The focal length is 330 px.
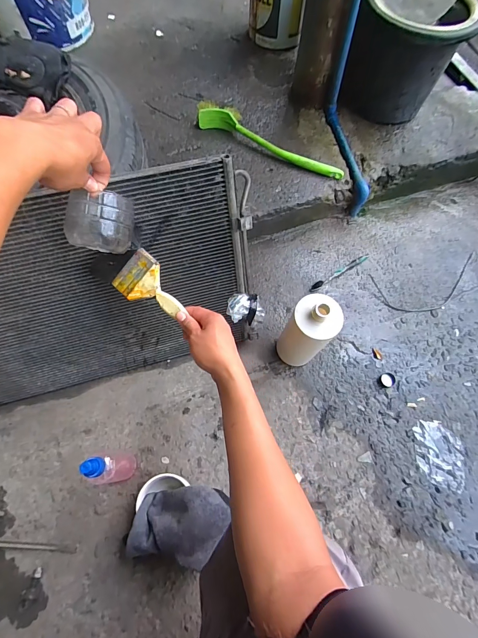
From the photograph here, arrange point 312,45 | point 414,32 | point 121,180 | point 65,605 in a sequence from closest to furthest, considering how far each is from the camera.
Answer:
point 121,180
point 65,605
point 414,32
point 312,45

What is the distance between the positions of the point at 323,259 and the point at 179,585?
0.712m

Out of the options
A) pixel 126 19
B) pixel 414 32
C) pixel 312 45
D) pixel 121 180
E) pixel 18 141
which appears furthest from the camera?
pixel 126 19

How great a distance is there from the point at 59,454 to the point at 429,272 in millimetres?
896

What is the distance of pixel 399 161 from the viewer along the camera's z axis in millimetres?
801

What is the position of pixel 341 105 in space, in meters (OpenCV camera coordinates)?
(0.267, -0.555, 0.859)

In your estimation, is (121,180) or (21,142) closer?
(21,142)

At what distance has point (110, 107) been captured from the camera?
23.43 inches

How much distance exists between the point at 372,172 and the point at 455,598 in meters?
0.851

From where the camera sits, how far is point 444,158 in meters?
0.810

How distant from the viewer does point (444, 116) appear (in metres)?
0.852

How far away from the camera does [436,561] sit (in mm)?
569

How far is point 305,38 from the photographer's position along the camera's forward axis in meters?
0.739

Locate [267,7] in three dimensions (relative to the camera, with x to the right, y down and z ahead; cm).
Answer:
(7.5, -82.5, 87.4)

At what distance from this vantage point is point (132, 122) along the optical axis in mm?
610

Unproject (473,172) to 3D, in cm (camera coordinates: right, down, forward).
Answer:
(62.3, -38.8, 87.6)

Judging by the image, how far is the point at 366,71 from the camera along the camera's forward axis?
764mm

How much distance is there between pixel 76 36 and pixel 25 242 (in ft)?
2.790

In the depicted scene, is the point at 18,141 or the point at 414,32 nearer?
the point at 18,141

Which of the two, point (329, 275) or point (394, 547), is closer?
point (394, 547)

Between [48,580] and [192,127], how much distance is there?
0.984m

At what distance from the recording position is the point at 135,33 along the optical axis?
986mm

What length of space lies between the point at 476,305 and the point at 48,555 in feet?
3.261
